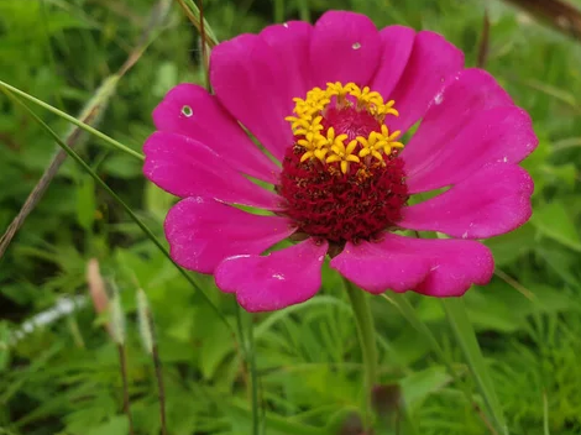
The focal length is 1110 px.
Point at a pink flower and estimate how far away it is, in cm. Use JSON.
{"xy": [340, 163], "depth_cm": 17.9}
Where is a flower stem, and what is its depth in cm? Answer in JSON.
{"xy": [365, 349], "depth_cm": 17.8}
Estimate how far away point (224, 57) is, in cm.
18.2
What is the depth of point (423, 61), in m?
0.191
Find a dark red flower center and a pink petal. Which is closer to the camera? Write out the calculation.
Dark red flower center: pixel (343, 166), depth ≈ 17.7 cm
Pink petal: pixel (413, 263), depth ≈ 15.3 cm
Compare the depths: 15.3 < 17.7
Closer: pink petal
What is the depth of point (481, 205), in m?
0.167
